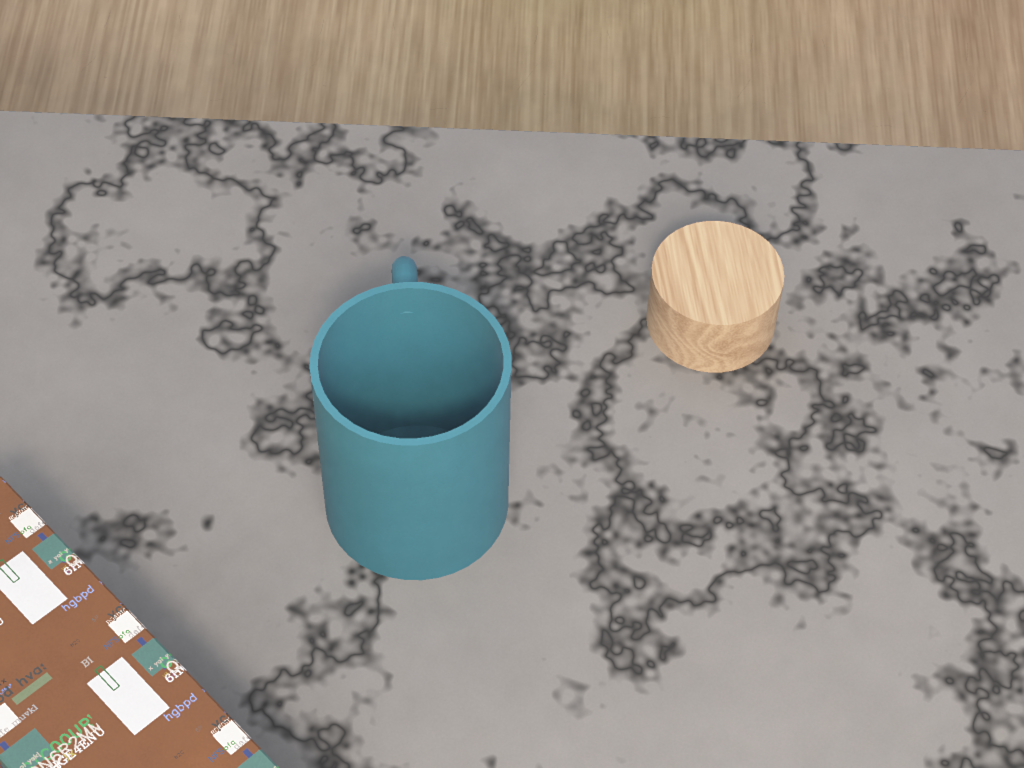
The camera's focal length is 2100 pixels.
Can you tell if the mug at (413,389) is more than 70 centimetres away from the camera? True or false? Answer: True.
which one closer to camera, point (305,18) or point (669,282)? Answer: Point (669,282).
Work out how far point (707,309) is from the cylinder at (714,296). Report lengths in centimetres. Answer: 0.8 centimetres.
